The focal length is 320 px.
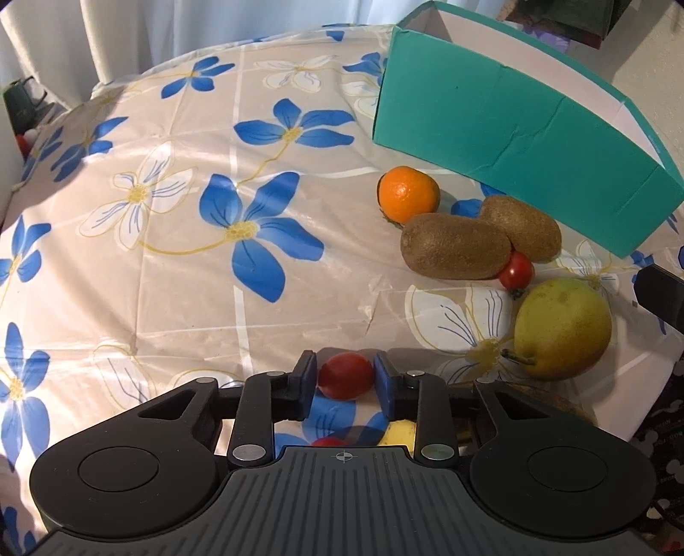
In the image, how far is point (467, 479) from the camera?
0.05 metres

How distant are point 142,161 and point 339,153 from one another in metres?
0.18

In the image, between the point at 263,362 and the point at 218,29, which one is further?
the point at 218,29

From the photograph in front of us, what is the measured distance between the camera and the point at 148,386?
152 mm

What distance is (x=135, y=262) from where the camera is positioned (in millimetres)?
188

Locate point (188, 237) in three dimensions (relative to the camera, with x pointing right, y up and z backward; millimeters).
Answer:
(-105, 31, -200)

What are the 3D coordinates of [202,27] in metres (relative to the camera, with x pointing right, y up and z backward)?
(-0.220, 0.401, -0.344)

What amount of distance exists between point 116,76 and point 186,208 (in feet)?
1.19

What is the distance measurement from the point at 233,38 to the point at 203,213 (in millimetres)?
407

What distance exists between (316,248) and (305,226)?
19mm

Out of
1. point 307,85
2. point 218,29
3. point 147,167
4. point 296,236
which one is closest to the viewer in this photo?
point 296,236

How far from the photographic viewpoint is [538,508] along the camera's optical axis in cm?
3.9

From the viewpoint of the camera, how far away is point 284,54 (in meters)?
0.34

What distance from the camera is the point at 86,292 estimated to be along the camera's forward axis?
0.17 metres

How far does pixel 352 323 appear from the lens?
0.18 m

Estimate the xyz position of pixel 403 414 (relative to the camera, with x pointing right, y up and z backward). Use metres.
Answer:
(0.020, -0.044, -0.099)

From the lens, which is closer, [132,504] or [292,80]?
[132,504]

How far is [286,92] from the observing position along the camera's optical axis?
293mm

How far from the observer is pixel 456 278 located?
0.19 metres

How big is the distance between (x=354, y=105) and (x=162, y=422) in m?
0.31

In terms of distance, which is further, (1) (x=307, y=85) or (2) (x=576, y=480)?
(1) (x=307, y=85)

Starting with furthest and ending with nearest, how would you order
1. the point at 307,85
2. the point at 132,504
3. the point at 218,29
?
the point at 218,29 > the point at 307,85 > the point at 132,504

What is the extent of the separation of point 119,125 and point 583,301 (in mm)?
439
